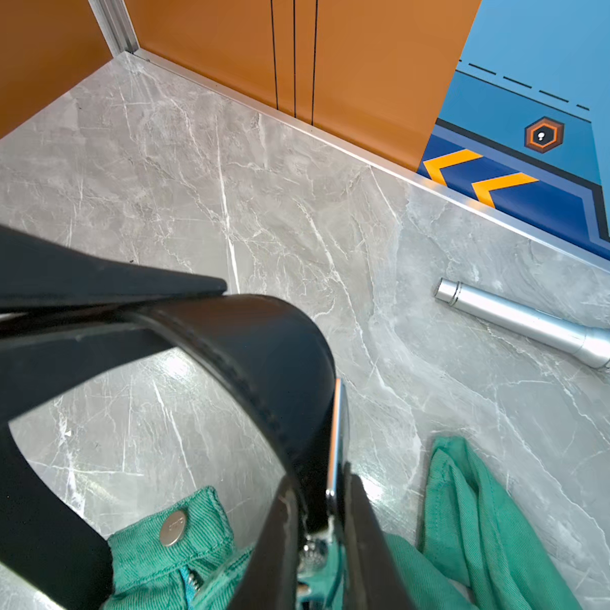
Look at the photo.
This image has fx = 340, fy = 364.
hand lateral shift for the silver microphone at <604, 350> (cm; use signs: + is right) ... +32
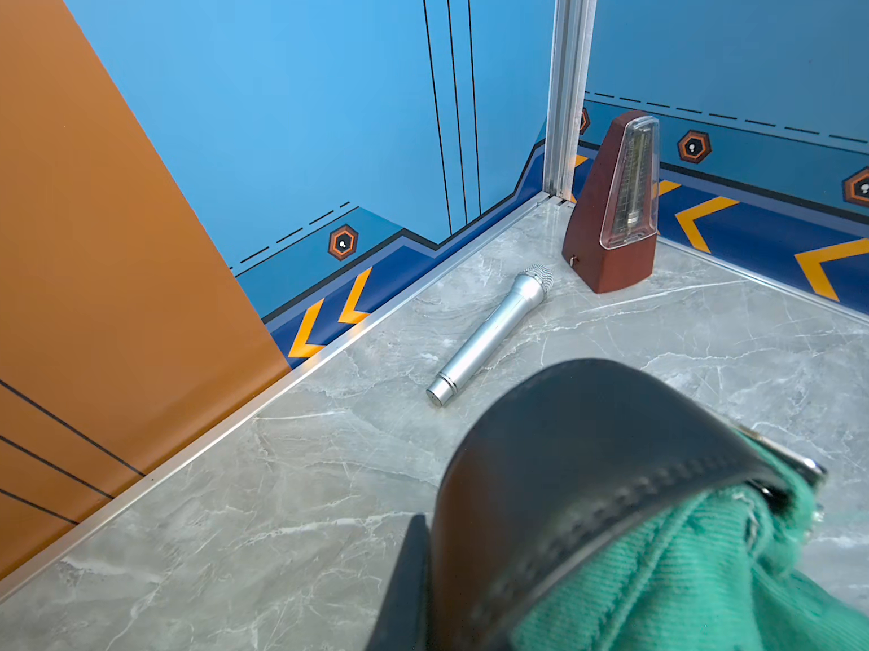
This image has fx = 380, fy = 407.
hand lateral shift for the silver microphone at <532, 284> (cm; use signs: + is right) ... +12
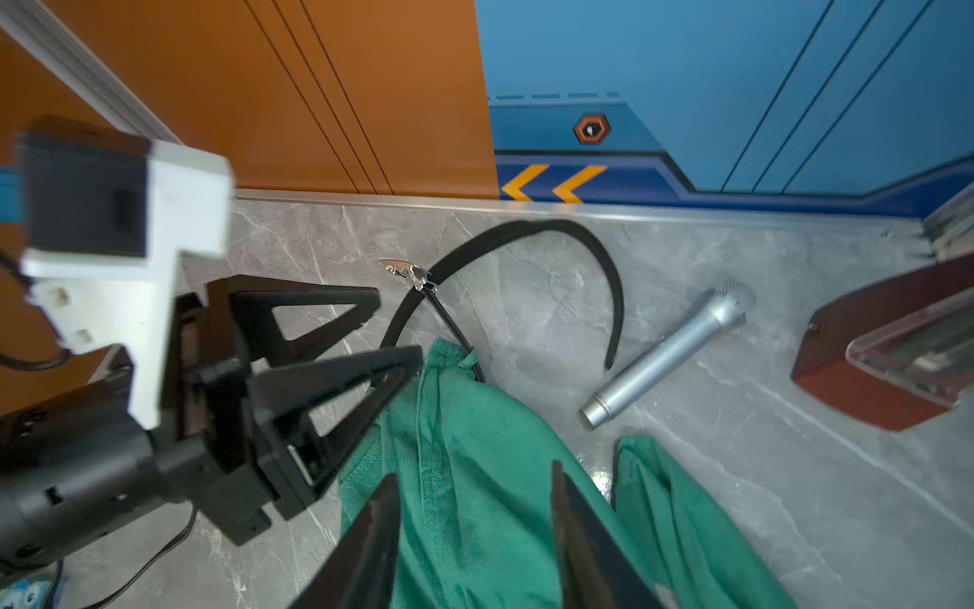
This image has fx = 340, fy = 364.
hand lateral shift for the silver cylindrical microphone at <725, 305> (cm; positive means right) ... +28
